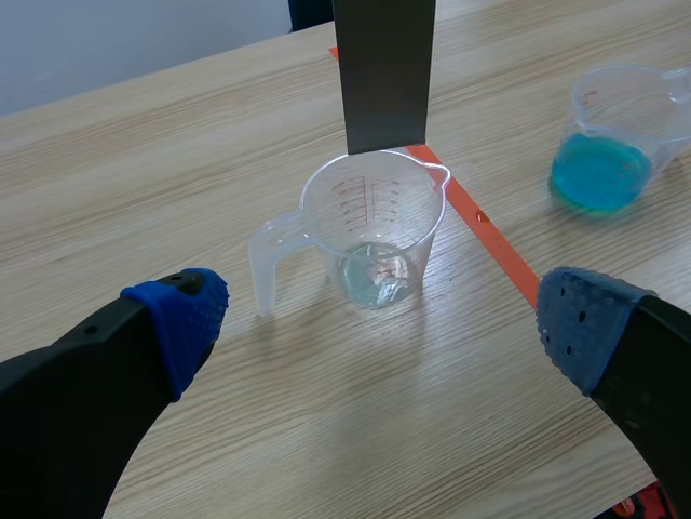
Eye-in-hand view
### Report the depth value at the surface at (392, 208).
327mm

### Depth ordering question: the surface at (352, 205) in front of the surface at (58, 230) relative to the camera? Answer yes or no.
yes

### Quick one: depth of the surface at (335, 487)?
260mm

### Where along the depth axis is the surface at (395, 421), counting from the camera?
280mm

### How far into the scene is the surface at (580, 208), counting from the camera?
368mm

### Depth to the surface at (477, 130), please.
433mm

